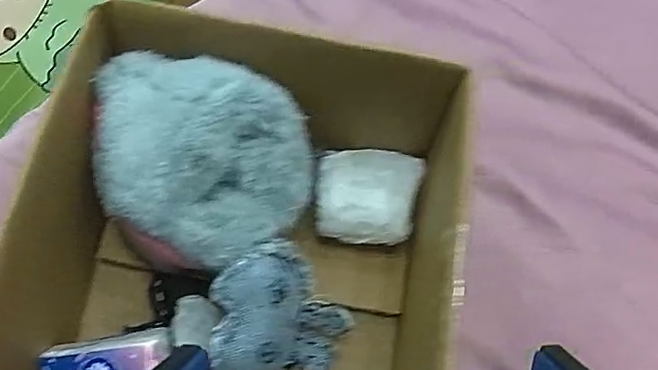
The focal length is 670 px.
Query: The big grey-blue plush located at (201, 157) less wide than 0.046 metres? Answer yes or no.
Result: no
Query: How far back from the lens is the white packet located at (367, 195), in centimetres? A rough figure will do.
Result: The white packet located at (367, 195) sits about 27 centimetres away.
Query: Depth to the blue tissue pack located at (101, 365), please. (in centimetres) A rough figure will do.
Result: About 22 centimetres from the camera.
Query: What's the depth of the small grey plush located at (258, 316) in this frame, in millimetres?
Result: About 235 millimetres.
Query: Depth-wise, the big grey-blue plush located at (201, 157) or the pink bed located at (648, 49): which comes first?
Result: It's the big grey-blue plush.
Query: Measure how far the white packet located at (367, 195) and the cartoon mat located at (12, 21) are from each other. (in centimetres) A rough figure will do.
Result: It comes to 81 centimetres.
